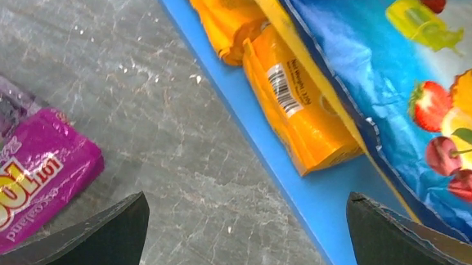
Does the purple candy bag at x=2, y=163 appear somewhere other than left of the photo's centre?
Answer:
no
If arms enter from the left and right edges of the photo and the nearer arm always does the grasp, should the right arm take the purple candy bag at x=2, y=163?
Answer:
no
